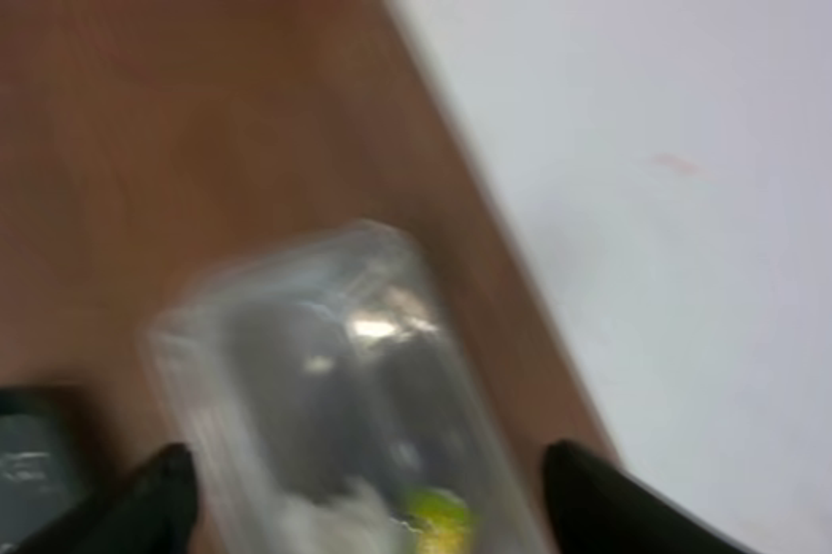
1. How far ahead, along the approach direction, is the yellow-green snack wrapper from the gripper fingers (m)? Leave out the unit.
0.176
2. Exercise: find the lateral displacement from the fingertips to the yellow-green snack wrapper. Measure in m. Leave out the unit. Count right as positive.
0.049
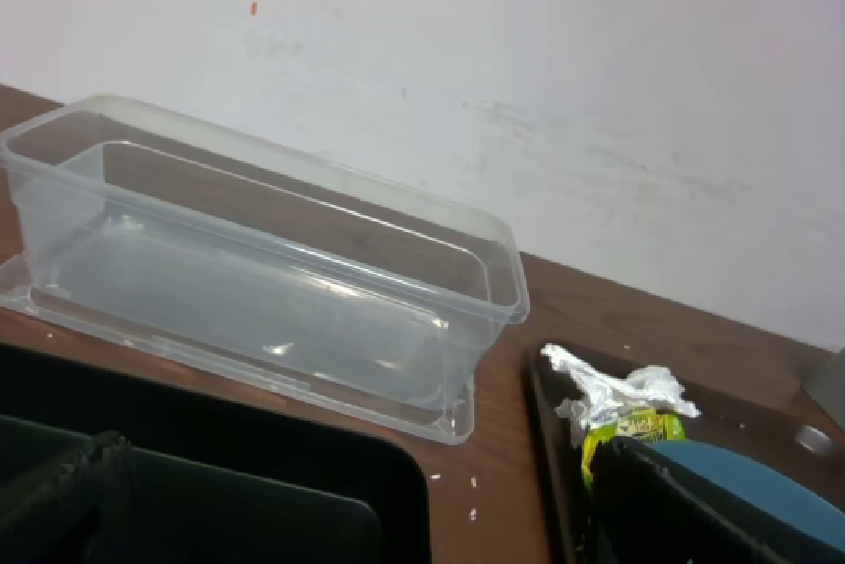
3. How far ahead, along the approach direction, is the black tray at column 269, row 488 from the gripper fingers (m)? Leave out the unit.
0.119
4. Exercise: find the lateral displacement from the fingertips to the black tray at column 269, row 488. Measure in m. Leave out the unit. Count right as positive.
-0.049
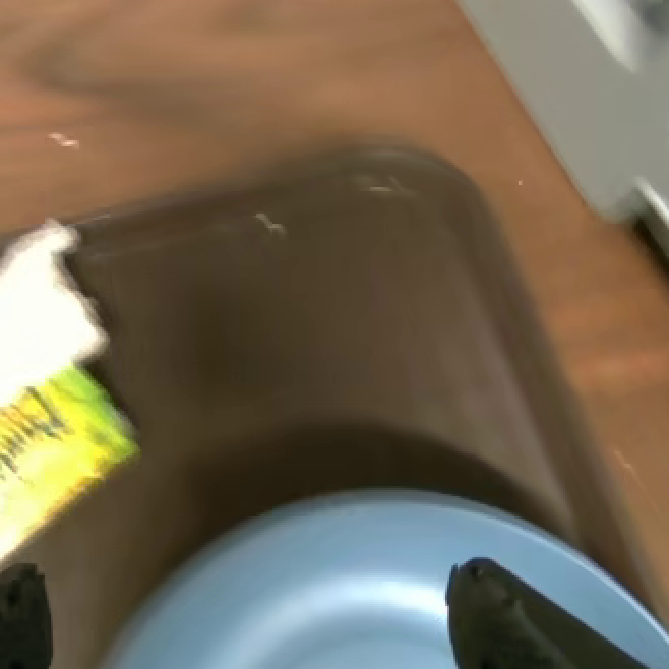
5. How far ahead, along the approach direction, is the yellow-green snack wrapper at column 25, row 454 from the gripper fingers (m)? Leave out the unit.
0.143
6. Exercise: find the lateral displacement from the fingertips to the yellow-green snack wrapper. Measure in m. Leave out the unit. Positive means right.
-0.084
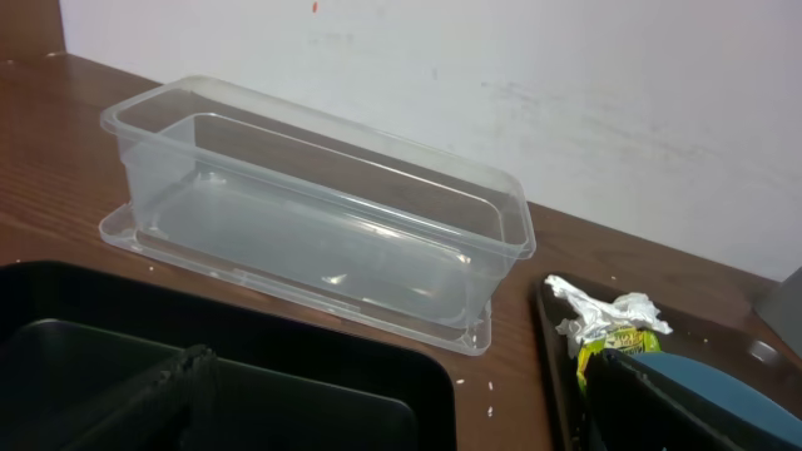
7. How far ahead, along the approach direction, is the black tray at column 327, row 390 from the gripper fingers (m)? Leave out the unit.
0.120
8. Exercise: find the lateral displacement from the fingertips to the black tray at column 327, row 390. Measure in m. Leave out the unit. Positive means right.
-0.049
